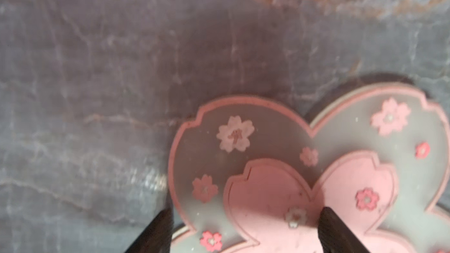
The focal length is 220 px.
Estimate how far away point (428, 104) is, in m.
0.092
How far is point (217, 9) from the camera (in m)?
0.082
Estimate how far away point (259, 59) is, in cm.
8.6
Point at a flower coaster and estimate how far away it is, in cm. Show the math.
Position in the image: (259, 167)
Edges: (169, 187), (444, 187)
Span in the image = 444 - 169 = 275 px
Physical span ~ 12.5 cm
Depth = focal length * physical span / span in the image = 220 * 12.5 / 275 = 10.0 cm
